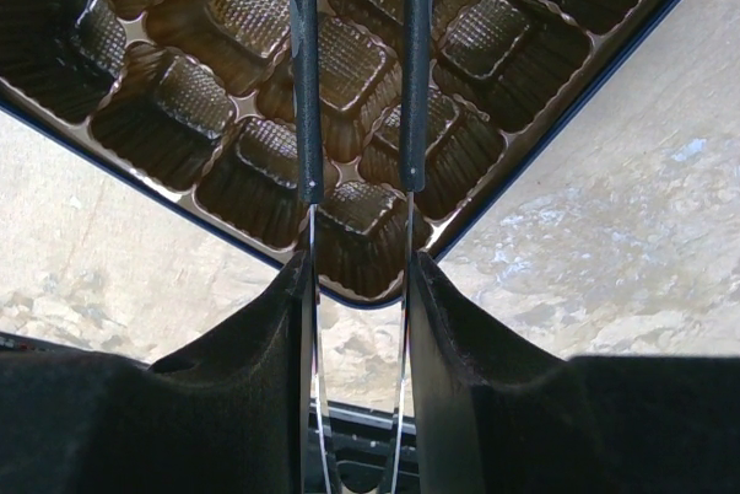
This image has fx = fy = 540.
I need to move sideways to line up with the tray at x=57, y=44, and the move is 4.7 in to the left.
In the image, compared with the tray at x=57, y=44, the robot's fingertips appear lower.
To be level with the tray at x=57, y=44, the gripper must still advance 3.8 in.
